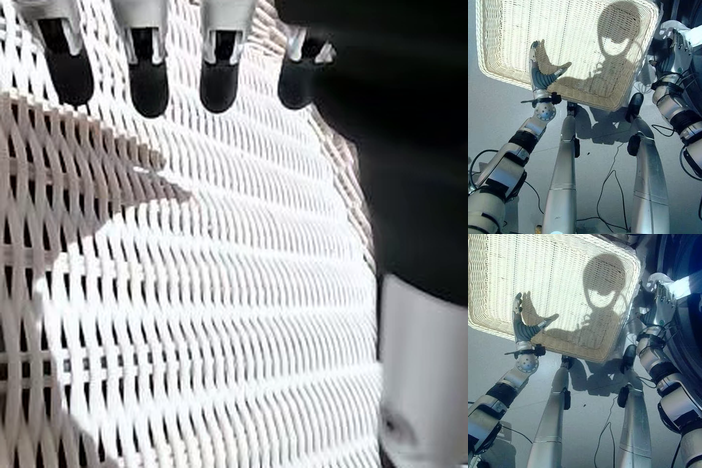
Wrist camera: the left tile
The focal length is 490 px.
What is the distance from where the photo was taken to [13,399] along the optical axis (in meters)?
0.119

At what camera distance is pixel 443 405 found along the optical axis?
0.076 m

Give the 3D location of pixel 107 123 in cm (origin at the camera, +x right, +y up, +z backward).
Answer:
(-4.9, 4.3, -18.9)

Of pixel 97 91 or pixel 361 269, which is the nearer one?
pixel 97 91

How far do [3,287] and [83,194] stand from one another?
0.047 m

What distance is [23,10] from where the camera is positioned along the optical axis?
0.369 feet

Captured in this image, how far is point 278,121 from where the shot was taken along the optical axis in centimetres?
30.6

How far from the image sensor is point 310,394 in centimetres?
21.8

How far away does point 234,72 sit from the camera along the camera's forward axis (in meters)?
0.156

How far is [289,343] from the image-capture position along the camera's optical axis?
0.730 feet

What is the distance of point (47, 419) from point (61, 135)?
0.095 m

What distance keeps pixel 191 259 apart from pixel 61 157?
2.51 inches

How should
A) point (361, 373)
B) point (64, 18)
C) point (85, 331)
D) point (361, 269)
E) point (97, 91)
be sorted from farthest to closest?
1. point (361, 269)
2. point (361, 373)
3. point (97, 91)
4. point (85, 331)
5. point (64, 18)

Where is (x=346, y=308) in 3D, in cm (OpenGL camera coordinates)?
(5.7, -3.9, -27.1)

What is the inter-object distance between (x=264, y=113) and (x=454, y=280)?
0.242 m

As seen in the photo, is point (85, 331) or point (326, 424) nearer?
point (85, 331)

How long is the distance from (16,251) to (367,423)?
0.590 ft

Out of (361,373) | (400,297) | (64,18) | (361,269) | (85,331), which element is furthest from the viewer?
(361,269)

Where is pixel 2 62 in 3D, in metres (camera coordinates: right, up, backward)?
(-0.078, 0.058, -0.160)

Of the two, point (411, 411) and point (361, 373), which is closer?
point (411, 411)

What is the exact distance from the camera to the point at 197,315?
0.185m

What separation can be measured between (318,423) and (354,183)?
18.1 centimetres

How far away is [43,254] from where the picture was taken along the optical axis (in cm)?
14.2
